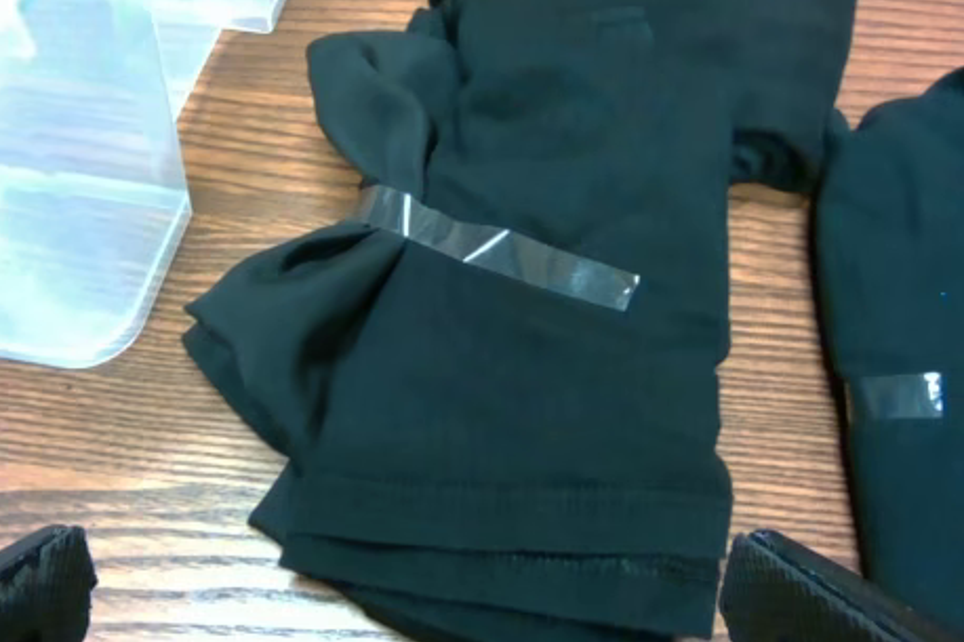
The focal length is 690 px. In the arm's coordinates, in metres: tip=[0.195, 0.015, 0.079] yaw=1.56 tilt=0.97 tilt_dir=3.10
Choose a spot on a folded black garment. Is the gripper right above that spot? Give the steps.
Folded black garment: at (558, 255)
Where the gripper would land: (390, 640)
Error right in the picture: about 0.051 m
Error up in the picture: about 0.111 m
Picture right, in the arm's axes = (cos(yaw), sin(yaw)) = (cos(1.56), sin(1.56)) = (0.011, 1.000)
Picture up, in the arm's axes = (-sin(yaw), cos(yaw)) = (-1.000, 0.011)
Move = error right * picture right + error up * picture up = 0.051 * (0.011, 1.000) + 0.111 * (-1.000, 0.011) = (-0.110, 0.052) m
New position = tip + move = (0.195, 0.015) + (-0.110, 0.052) = (0.085, 0.067) m
Length of the move = sqrt((-0.110)^2 + 0.052^2) = 0.122 m
Lined up (within 0.02 m)? 0.122 >= 0.02, so no
